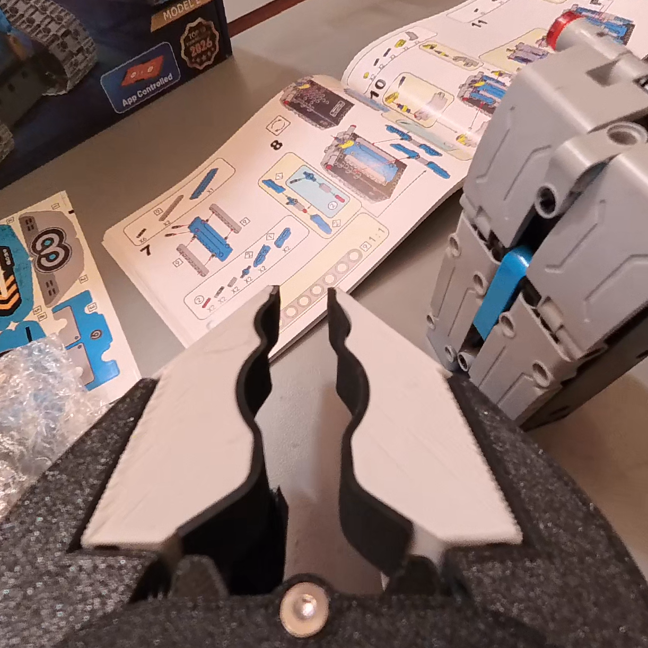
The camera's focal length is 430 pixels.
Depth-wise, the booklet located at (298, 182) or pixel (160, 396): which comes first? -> Pixel (160, 396)
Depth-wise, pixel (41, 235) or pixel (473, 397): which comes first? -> Pixel (473, 397)
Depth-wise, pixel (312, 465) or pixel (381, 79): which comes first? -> Pixel (312, 465)
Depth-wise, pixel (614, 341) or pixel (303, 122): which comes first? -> Pixel (614, 341)
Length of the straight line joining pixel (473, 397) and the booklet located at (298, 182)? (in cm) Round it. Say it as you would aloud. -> Seventeen centimetres
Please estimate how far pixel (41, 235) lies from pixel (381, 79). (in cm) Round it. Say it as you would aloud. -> Twenty-three centimetres
